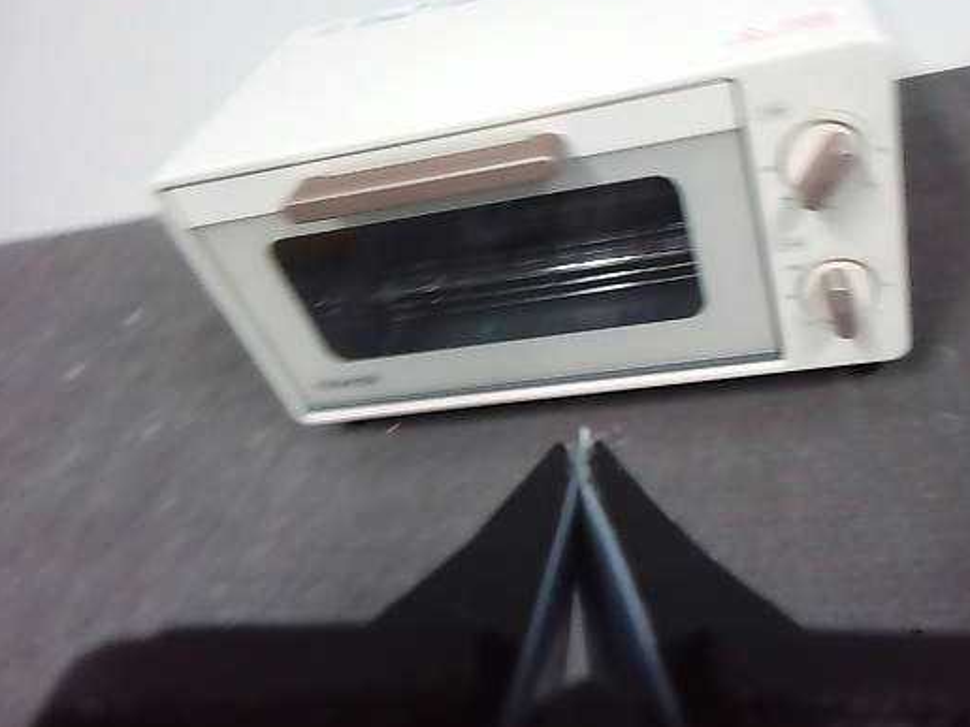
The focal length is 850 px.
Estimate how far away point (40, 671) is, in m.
0.456
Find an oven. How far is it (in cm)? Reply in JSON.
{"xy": [528, 189], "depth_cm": 41.2}
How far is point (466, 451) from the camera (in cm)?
51.2
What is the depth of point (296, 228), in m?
0.441
